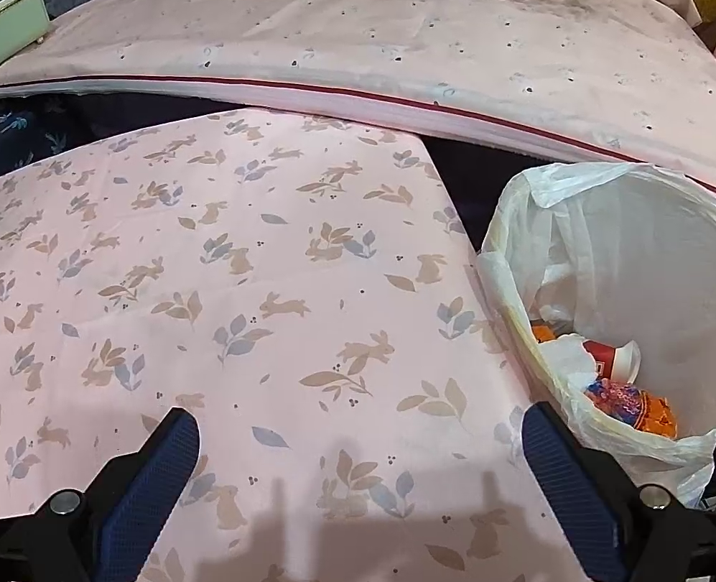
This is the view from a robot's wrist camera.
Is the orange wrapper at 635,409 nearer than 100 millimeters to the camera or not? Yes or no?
no
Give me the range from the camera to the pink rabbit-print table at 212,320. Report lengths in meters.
0.252 meters
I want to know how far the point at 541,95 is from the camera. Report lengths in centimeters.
34.1 centimeters
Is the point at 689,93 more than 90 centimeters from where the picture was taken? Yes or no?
no
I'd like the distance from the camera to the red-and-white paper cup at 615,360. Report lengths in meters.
0.365 meters
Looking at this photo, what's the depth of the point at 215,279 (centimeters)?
27.2 centimeters
